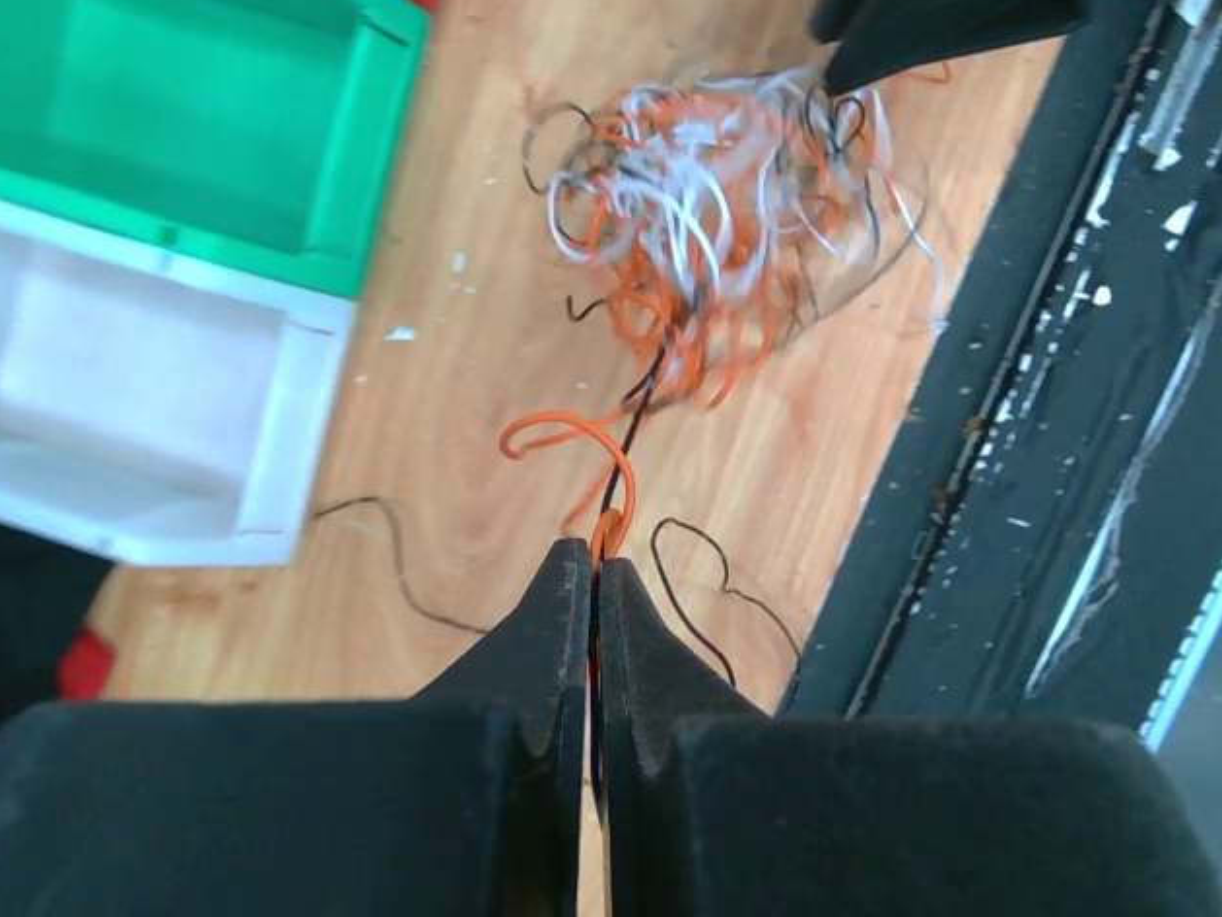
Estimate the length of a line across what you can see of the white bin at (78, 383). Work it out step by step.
Physical span: about 11.9 cm
Edge pixels: (26, 528), (112, 236)
Apparent span = sqrt((112 - 26)^2 + (528 - 236)^2) = 304 px
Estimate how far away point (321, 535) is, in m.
0.400
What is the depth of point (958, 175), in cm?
36.2
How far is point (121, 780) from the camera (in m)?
0.032
